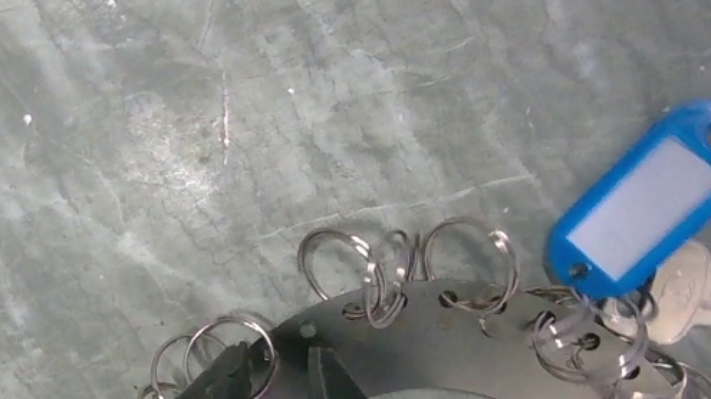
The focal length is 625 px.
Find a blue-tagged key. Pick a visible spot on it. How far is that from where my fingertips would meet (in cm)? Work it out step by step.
Where the fingertips would meet: at (279, 361), depth ≈ 14.9 cm
Blue-tagged key: at (652, 200), depth ≈ 12.8 cm
Ahead = object depth - fingertip depth = 12.8 - 14.9 = -2.1 cm
Right of the fingertips ≈ 7.8 cm
Down from the fingertips ≈ -3.6 cm
Straight-line distance = √(ahead² + right² + down²) = √((-2.1)² + 7.8² + (-3.6)²) = 8.8 cm
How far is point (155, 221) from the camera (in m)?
0.156
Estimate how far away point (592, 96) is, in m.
0.134
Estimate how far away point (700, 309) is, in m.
0.140
